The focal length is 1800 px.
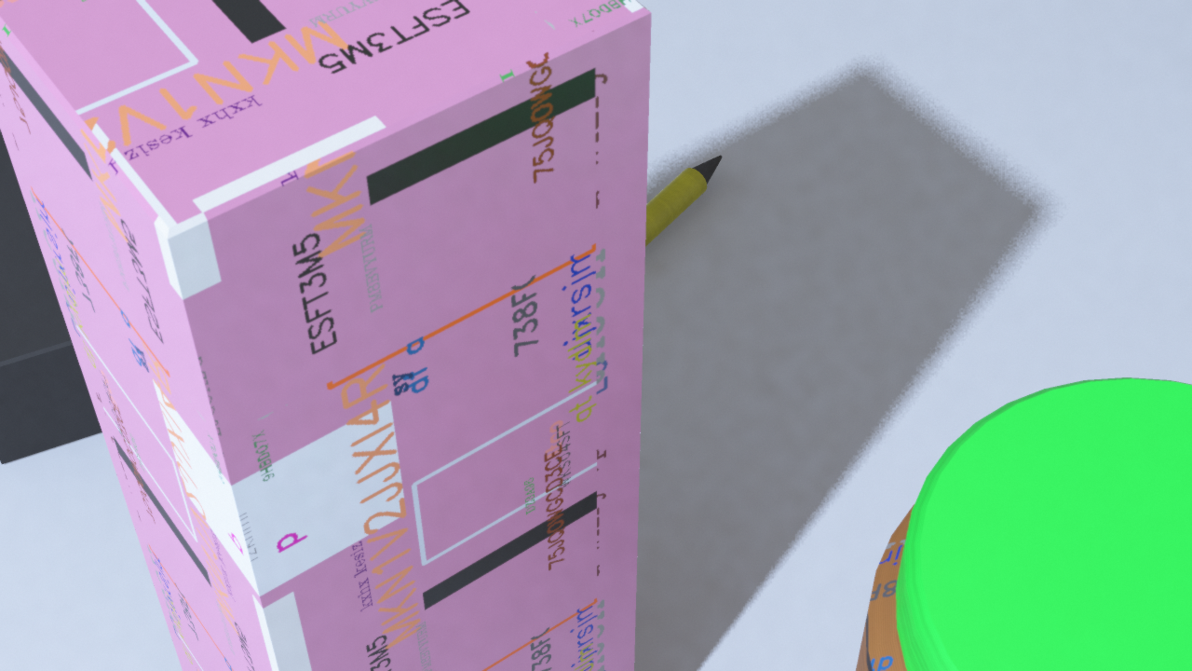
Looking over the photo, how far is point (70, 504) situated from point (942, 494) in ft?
0.86

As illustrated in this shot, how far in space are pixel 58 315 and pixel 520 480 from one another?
19.1cm

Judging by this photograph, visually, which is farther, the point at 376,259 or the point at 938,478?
the point at 938,478

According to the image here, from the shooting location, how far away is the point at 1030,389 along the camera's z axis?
0.48 m

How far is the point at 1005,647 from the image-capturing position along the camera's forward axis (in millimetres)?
253

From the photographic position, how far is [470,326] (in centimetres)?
26.9

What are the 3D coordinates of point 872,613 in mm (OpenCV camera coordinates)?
(43, 43, 280)

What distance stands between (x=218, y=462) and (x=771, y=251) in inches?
11.00

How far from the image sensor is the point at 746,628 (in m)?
0.43

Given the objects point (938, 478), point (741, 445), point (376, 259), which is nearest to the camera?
point (376, 259)

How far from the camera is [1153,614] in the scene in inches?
10.11

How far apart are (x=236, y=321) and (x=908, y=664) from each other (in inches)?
4.30

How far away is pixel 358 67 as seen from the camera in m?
0.24

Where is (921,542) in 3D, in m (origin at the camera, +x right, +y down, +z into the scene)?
(0.048, 0.030, 0.265)

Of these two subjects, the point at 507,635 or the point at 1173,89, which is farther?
the point at 1173,89

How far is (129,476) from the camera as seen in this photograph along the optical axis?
33.8cm

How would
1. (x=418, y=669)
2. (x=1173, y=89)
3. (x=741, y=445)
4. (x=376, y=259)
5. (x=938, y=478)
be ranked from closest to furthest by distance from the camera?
(x=376, y=259) → (x=938, y=478) → (x=418, y=669) → (x=741, y=445) → (x=1173, y=89)

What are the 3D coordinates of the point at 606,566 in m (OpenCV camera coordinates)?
(0.002, 0.044, 0.344)

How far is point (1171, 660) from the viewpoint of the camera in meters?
0.25

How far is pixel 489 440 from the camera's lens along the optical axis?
292mm

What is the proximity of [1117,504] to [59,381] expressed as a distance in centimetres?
28.0

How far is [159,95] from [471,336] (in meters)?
0.06
